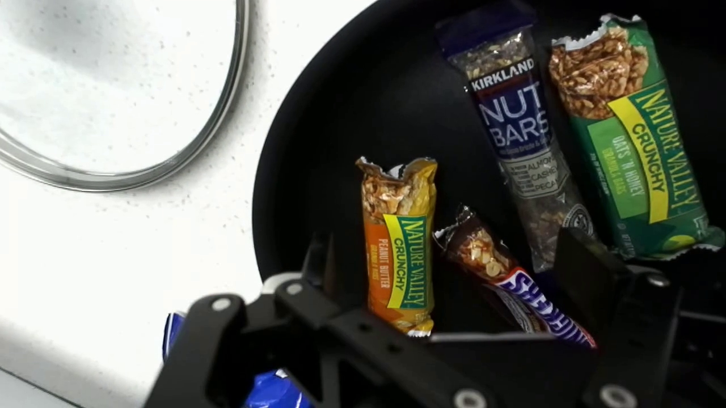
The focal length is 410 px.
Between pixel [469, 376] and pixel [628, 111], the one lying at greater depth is pixel [628, 111].
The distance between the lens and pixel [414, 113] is 232 mm.
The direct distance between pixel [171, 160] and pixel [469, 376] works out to 262 mm.
